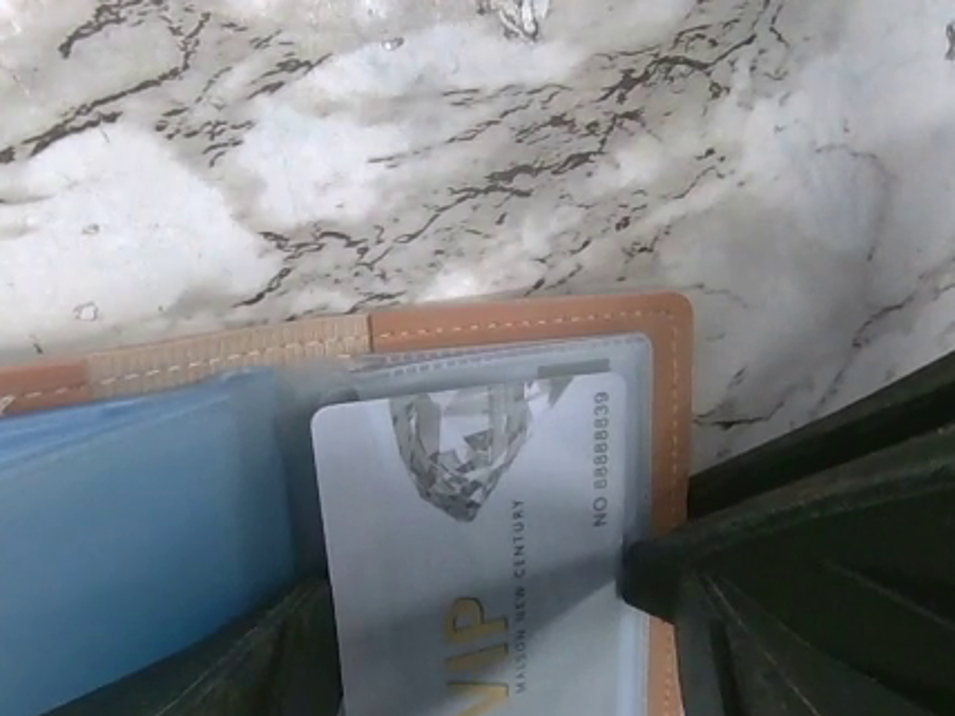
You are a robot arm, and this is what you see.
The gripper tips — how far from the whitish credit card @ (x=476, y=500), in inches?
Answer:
Something like 0.7 inches.
